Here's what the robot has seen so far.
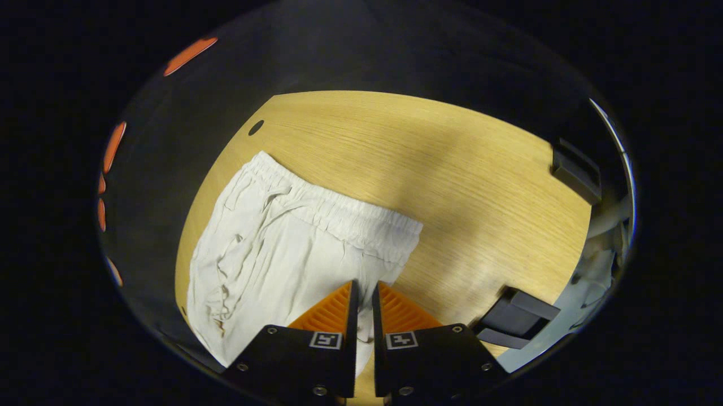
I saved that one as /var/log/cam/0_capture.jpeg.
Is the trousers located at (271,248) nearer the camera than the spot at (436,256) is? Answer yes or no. no
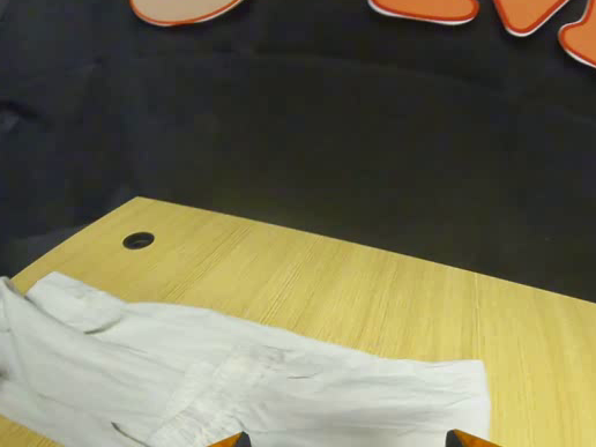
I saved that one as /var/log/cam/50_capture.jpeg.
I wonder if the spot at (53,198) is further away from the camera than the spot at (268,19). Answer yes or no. yes
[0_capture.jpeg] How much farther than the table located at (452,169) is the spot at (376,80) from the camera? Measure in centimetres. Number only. 32.4
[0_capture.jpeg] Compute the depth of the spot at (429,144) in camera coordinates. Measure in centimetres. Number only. 17.9
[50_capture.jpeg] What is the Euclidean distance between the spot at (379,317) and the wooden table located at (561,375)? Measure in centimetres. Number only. 26.5
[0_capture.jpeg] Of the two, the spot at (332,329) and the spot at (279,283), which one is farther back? spot at (279,283)
